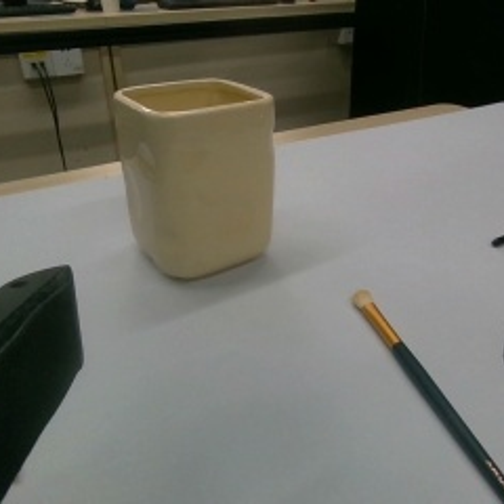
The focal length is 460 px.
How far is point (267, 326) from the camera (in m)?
0.262
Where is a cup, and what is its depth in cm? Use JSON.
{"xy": [194, 124], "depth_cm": 24.5}
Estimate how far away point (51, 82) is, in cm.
132.9
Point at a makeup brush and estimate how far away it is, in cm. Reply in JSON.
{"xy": [496, 479], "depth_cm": 17.9}
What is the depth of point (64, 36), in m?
0.979
